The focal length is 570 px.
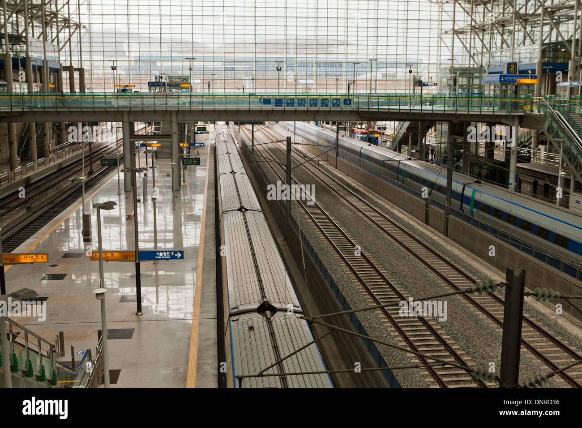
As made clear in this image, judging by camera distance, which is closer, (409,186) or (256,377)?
(256,377)

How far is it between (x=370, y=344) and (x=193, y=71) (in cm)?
5985

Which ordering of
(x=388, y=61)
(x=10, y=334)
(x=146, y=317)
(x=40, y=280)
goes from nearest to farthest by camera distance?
(x=10, y=334)
(x=146, y=317)
(x=40, y=280)
(x=388, y=61)

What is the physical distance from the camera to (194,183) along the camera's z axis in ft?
145

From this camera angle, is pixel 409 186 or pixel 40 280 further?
pixel 409 186

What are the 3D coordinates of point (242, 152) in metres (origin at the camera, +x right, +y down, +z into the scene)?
(-5.84, -7.41, 68.75)

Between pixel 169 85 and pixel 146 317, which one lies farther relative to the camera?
pixel 169 85

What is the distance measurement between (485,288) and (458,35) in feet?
219

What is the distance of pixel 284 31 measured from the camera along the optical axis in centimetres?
6775

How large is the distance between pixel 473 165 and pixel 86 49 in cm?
5000

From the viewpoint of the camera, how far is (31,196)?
120ft

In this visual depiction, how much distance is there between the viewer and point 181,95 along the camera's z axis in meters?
37.0

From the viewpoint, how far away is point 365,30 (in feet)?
227

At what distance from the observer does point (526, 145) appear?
53062mm

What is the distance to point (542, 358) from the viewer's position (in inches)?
580

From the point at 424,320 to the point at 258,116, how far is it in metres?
23.4

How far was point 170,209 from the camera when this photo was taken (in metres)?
33.8

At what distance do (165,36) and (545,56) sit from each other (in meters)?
41.0

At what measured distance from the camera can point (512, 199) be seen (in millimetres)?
24781

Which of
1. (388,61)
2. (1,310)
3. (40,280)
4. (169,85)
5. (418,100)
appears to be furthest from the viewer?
(388,61)

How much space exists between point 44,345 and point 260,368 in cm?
779

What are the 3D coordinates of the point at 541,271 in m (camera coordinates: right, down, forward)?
(9.01, 2.06, 20.34)

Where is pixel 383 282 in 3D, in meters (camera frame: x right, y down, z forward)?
(3.39, 2.51, 20.88)
